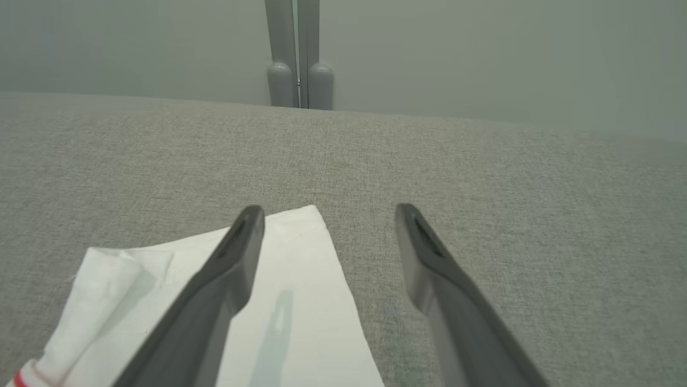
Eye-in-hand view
The actual distance between the spot at x=648, y=32 and the spot at x=611, y=78 is close to 7.1 cm.
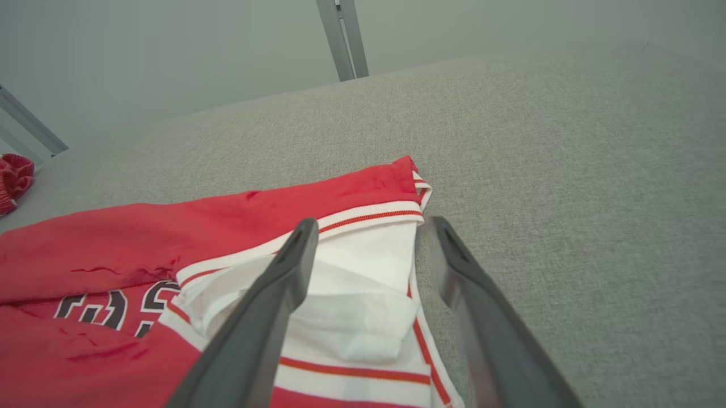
The actual distance between the spot at x=57, y=297 and the spot at x=264, y=214 is close to 19.0 cm.
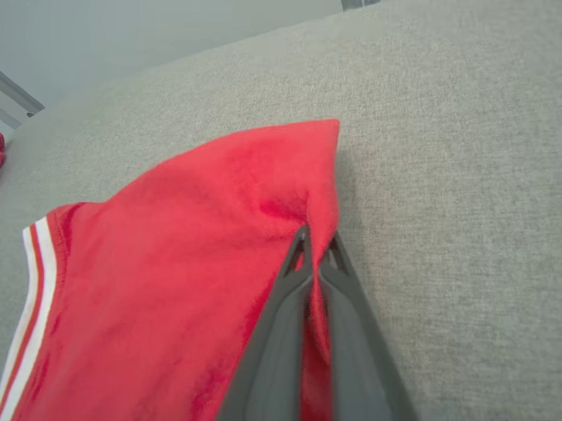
The actual distance between the spot at x=441, y=309 and the spot at x=165, y=240 is close to 14.0 cm.
